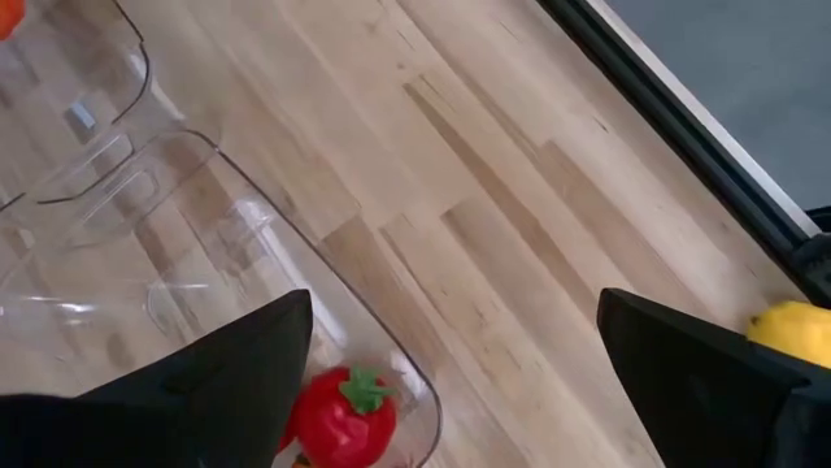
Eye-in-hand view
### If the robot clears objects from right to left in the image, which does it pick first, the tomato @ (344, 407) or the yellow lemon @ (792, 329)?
the yellow lemon

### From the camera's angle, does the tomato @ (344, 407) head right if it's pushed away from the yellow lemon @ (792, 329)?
no

